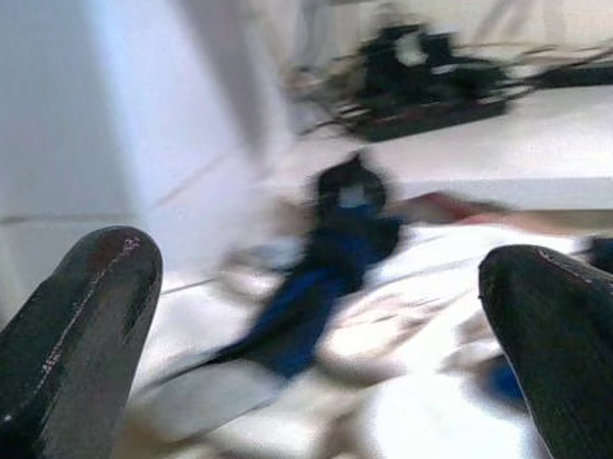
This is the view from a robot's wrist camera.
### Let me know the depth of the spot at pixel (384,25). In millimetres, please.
930 millimetres

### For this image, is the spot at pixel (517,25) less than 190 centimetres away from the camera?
yes

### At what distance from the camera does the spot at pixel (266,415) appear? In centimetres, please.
23.6 centimetres

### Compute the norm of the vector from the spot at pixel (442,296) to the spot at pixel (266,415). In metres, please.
0.113 metres

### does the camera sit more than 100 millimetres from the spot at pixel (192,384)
yes

